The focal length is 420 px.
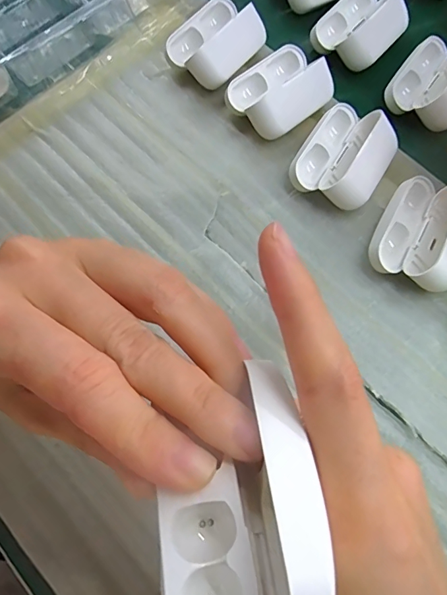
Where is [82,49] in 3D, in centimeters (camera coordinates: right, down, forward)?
(-10.7, -18.9, 32.3)

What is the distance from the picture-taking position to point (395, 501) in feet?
0.332

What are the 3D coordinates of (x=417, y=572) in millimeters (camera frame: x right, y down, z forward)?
(46, 66, 102)

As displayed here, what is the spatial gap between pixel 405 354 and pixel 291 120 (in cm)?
16.6

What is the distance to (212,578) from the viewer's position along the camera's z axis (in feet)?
0.349

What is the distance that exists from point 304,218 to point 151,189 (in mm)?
103

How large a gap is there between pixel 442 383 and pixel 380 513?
167 millimetres

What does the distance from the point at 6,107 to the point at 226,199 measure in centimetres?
17.7

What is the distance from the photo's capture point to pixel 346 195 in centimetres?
25.8

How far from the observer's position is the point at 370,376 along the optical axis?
0.784 ft

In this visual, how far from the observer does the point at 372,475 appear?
0.328ft

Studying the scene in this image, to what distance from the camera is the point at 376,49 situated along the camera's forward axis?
0.307m

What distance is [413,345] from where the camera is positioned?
0.246m

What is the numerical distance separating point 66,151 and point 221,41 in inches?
5.13

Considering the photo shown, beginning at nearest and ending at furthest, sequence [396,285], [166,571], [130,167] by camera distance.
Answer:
[166,571] → [396,285] → [130,167]

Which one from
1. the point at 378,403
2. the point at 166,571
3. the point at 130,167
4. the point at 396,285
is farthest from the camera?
the point at 130,167

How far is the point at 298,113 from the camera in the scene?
0.282m

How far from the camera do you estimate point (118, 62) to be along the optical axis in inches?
12.34

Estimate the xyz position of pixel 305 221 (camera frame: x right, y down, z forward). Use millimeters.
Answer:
(53, -49, 274)

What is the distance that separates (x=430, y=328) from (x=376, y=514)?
178 mm

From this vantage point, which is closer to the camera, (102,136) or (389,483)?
(389,483)

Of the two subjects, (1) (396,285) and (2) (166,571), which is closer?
(2) (166,571)

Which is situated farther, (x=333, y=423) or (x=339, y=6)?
(x=339, y=6)
